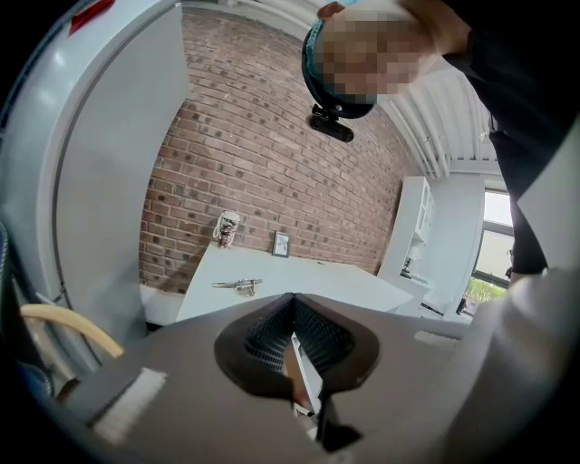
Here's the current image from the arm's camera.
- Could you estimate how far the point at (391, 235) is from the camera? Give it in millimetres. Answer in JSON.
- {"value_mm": 1344}
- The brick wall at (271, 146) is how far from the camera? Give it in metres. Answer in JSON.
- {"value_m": 0.703}
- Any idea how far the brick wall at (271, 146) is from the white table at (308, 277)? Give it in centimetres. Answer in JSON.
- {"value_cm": 73.1}
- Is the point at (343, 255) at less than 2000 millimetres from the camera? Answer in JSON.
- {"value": true}
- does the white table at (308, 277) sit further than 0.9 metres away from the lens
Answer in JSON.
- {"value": false}
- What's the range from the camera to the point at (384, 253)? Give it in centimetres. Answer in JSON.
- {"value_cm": 146.7}
